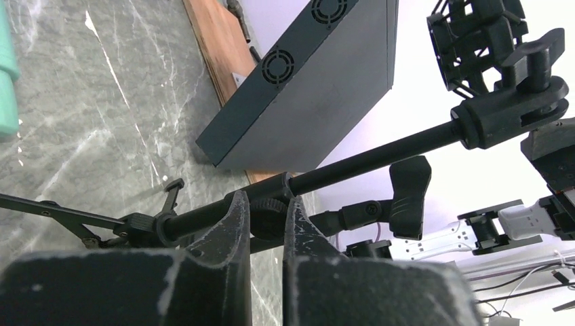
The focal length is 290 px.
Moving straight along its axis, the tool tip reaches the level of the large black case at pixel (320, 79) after 23 cm.
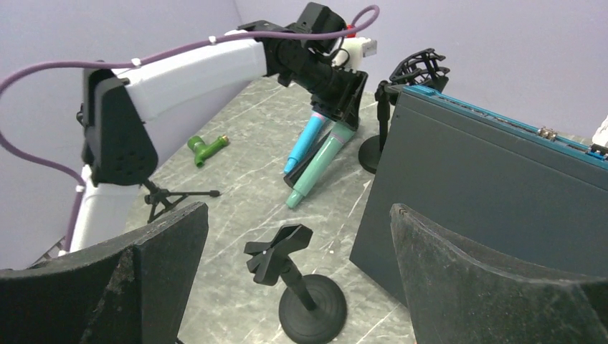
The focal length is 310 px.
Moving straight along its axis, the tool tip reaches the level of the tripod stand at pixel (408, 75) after 32 cm.
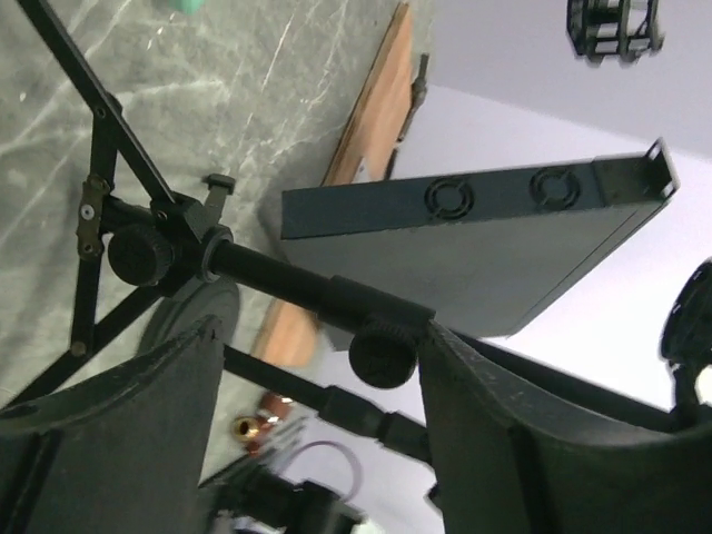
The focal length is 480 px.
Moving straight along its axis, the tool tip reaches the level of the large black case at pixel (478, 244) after 19 cm.
